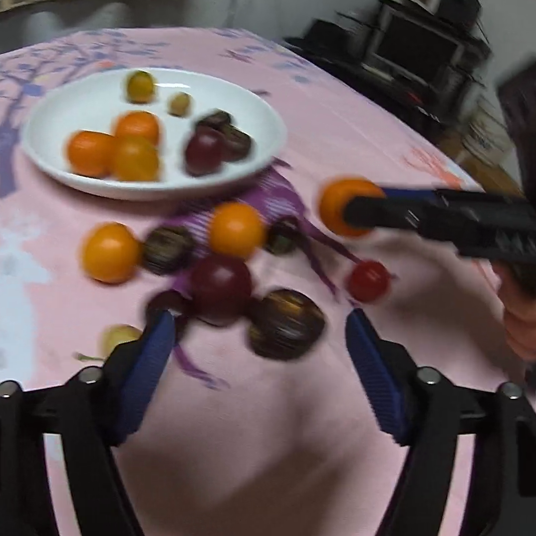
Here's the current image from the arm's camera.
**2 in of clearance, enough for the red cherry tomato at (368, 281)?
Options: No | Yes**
Yes

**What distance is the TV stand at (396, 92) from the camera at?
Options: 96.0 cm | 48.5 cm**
96.0 cm

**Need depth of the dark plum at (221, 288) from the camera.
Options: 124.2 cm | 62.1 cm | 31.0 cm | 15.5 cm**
15.5 cm

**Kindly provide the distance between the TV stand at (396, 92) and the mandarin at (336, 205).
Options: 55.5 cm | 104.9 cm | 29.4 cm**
104.9 cm

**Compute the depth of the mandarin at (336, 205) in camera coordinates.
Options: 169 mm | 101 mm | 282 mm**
169 mm

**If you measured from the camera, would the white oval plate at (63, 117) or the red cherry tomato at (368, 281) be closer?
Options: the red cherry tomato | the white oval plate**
the red cherry tomato

